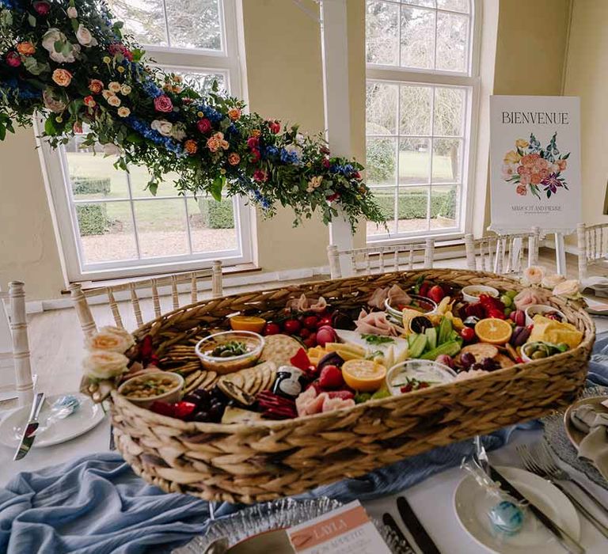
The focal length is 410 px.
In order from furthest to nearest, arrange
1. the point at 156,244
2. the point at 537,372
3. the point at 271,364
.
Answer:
the point at 156,244, the point at 271,364, the point at 537,372

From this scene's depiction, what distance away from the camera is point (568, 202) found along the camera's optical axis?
2795 mm

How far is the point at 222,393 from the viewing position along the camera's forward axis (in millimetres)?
592

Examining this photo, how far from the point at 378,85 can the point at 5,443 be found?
12.6 ft

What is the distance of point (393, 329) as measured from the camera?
33.4 inches

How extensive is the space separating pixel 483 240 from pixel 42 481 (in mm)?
1609

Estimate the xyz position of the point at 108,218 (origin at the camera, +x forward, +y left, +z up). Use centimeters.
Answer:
(332, 158, 47)

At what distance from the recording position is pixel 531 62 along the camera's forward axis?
407 cm

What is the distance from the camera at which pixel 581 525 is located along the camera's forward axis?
1.73ft

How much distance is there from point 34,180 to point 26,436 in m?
2.76

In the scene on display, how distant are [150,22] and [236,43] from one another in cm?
64

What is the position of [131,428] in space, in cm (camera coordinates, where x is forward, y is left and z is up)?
(49, 21, -18)

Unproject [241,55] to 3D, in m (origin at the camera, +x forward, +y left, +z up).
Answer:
(3.25, 0.49, 1.74)

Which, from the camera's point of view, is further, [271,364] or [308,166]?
[308,166]

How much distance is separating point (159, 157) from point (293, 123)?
221cm

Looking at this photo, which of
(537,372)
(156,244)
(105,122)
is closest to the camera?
(537,372)

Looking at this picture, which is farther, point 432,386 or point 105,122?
point 105,122

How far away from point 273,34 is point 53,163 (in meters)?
1.94

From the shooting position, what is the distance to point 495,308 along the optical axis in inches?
34.3

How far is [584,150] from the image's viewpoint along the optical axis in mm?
4188

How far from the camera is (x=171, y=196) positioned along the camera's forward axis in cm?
341

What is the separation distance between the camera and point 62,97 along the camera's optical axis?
116 centimetres

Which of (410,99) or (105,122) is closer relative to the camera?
(105,122)
